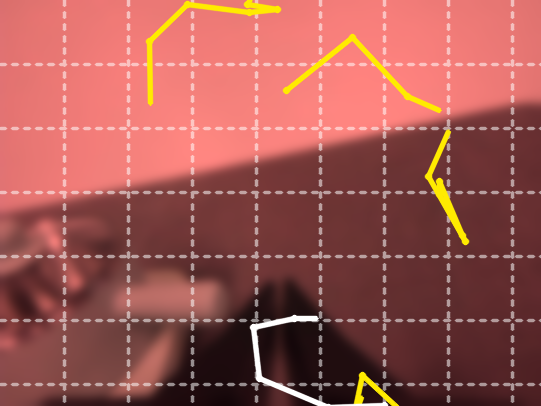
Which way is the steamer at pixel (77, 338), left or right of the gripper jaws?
left

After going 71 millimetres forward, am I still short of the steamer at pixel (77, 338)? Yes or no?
yes

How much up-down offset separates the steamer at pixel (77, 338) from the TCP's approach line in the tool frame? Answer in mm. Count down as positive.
115

